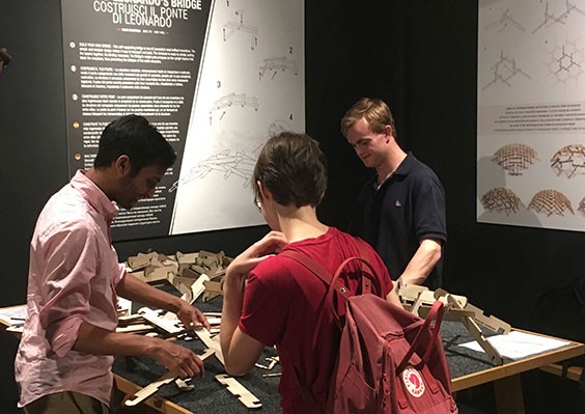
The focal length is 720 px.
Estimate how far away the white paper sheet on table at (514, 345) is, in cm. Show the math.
Edges: (458, 346), (570, 343)
True size ≈ 39.5 cm
Size in pixels = √((570 - 458)² + (346 - 343)²) = 112 px
Distance from the camera = focal length · true size / size in pixels = 720 · 39.5 / 112 = 253.9 cm
